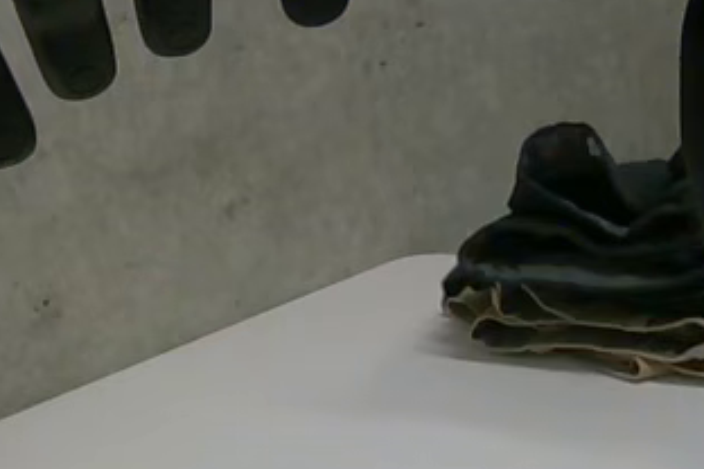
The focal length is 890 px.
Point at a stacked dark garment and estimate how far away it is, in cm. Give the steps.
Position in the image: (590, 219)
Edges: (580, 355), (620, 162)
Apparent span = √((620 − 580)² + (355 − 162)²) = 197 px
True span ≈ 13.4 cm
Distance from the camera = focal length × true span ÷ apparent span = 890 × 13.4 ÷ 197 = 60.5 cm
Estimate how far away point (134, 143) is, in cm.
75.4
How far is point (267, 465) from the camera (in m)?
0.541
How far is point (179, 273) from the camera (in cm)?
80.7
